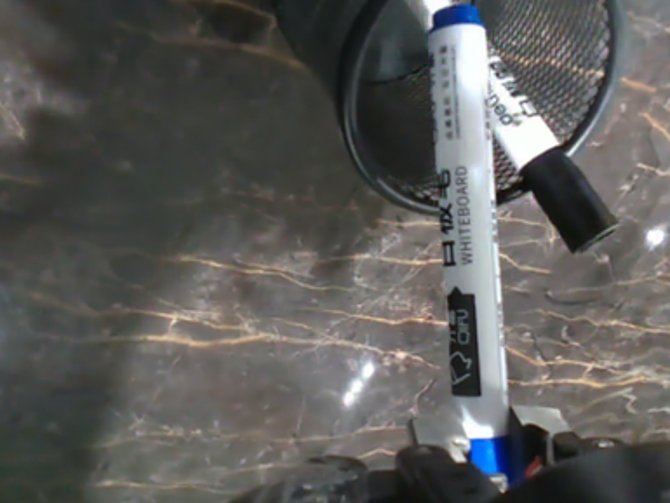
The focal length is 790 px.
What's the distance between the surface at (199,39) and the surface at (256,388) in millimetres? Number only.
187
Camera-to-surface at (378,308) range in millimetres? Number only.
396
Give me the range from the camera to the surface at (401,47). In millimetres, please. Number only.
287
